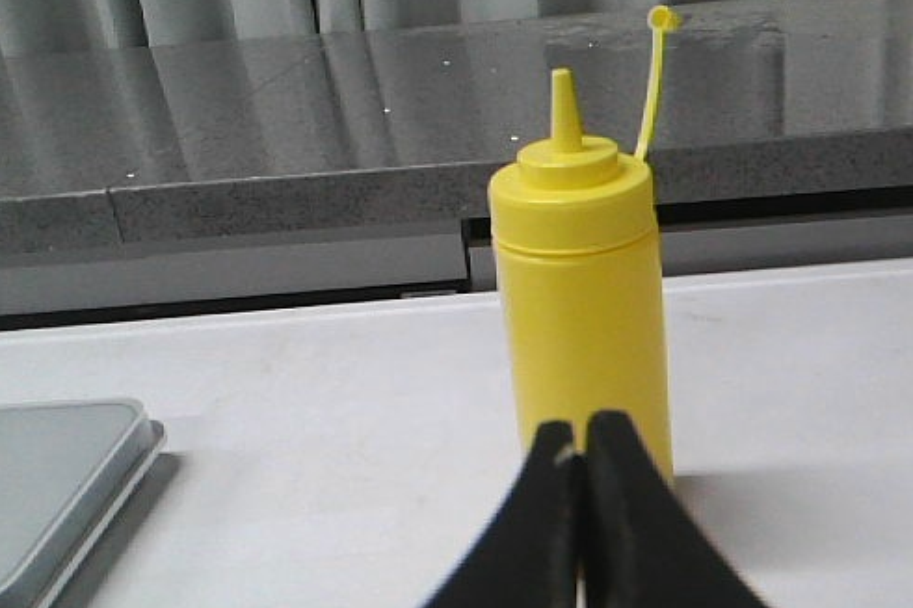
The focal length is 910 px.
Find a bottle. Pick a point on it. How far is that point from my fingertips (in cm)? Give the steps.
Where the fingertips would meet: at (605, 486), depth ≈ 11.7 cm
Bottle: at (573, 294), depth ≈ 32.1 cm
Ahead = object depth − fingertip depth = 32.1 − 11.7 = 20.4 cm
Right of the fingertips ≈ -0.6 cm
Down from the fingertips ≈ -1.1 cm
Straight-line distance = √(ahead² + right² + down²) = √(20.4² + (-0.6)² + (-1.1)²) = 20.4 cm
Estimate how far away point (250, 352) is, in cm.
58.7
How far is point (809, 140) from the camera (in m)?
0.59
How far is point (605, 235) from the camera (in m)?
0.32
